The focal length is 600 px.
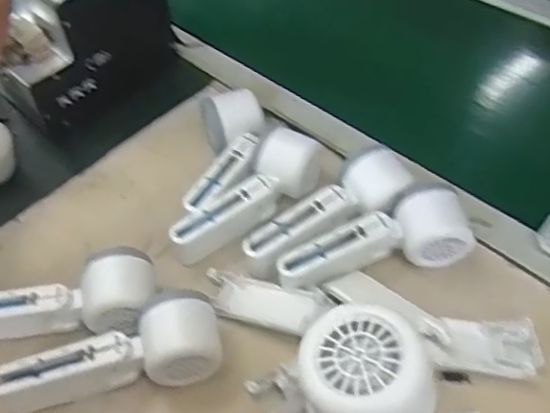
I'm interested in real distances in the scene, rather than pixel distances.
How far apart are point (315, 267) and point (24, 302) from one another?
236 mm

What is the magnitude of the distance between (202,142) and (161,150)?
0.043m

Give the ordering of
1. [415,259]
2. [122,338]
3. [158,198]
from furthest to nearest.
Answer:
1. [158,198]
2. [415,259]
3. [122,338]

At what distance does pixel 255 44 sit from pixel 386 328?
1918 mm

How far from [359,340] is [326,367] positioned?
0.019 meters

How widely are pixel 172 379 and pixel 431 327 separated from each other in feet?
0.652

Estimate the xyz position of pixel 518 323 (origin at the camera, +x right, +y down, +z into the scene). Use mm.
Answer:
(191, 91, 479)

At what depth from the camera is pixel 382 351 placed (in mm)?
266

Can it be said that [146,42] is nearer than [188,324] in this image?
No

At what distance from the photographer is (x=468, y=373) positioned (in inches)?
18.11

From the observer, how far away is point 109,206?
1.880 feet

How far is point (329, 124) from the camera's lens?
0.639 metres

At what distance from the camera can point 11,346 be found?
491mm

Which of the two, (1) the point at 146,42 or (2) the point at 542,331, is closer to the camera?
(2) the point at 542,331

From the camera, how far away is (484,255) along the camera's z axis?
53.2 cm

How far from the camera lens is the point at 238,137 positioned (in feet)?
1.888

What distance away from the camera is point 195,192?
0.544 metres

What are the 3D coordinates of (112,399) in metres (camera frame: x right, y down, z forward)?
(-0.123, 0.145, 0.452)

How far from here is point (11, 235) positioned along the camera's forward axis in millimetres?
570

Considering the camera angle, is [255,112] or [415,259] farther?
[255,112]

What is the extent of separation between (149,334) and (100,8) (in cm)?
40.6

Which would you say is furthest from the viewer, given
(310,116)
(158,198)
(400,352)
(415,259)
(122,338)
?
(310,116)

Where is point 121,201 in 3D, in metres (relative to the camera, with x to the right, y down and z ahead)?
(-0.149, -0.005, 0.577)
